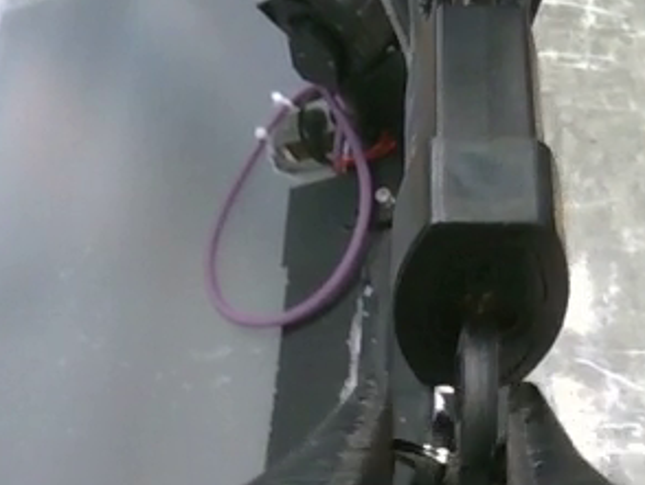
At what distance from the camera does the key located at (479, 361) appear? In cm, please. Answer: 13.2 cm
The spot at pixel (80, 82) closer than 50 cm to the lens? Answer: No
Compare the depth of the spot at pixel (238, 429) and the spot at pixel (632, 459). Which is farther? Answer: The spot at pixel (238, 429)
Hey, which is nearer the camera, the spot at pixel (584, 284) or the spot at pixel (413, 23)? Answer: The spot at pixel (413, 23)
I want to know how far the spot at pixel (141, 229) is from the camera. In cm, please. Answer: 68.7 cm
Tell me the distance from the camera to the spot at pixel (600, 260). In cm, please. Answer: 48.5 cm
